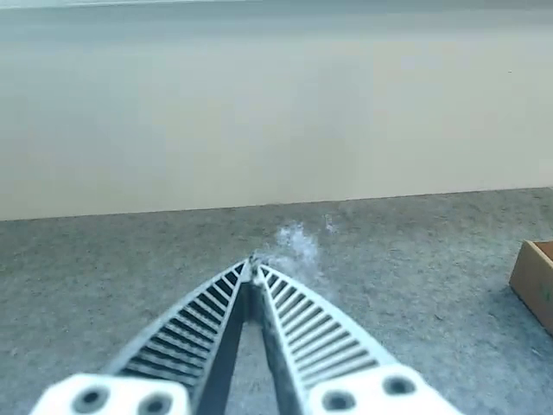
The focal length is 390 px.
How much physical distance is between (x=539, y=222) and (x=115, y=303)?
475 mm

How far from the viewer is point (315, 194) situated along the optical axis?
51.4 centimetres

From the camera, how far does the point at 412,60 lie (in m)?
0.44

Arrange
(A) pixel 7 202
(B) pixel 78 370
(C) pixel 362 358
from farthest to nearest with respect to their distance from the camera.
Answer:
(A) pixel 7 202 > (B) pixel 78 370 > (C) pixel 362 358

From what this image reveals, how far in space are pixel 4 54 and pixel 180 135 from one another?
0.19m

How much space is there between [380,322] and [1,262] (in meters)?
0.40

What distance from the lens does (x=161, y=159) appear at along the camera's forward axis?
47.5cm

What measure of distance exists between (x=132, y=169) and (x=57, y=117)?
0.10 m

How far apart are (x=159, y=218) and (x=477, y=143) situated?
413 mm

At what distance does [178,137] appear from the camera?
0.46 m

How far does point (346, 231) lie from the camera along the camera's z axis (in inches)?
17.95

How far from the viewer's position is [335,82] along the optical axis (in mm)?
443

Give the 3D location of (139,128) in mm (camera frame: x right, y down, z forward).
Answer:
(-160, -92, 455)

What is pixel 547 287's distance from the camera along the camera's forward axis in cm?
31.5

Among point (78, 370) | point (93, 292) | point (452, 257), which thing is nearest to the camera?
point (78, 370)

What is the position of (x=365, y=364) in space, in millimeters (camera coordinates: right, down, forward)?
(19, 34, 84)

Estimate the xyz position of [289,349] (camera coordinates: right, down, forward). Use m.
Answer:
(0.003, 0.034, 0.092)

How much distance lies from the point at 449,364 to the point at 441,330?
0.03 m

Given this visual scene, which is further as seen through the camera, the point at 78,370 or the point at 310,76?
the point at 310,76

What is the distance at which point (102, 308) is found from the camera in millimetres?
359

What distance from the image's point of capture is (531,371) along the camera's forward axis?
0.944ft

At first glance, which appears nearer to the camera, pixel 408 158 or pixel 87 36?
pixel 87 36
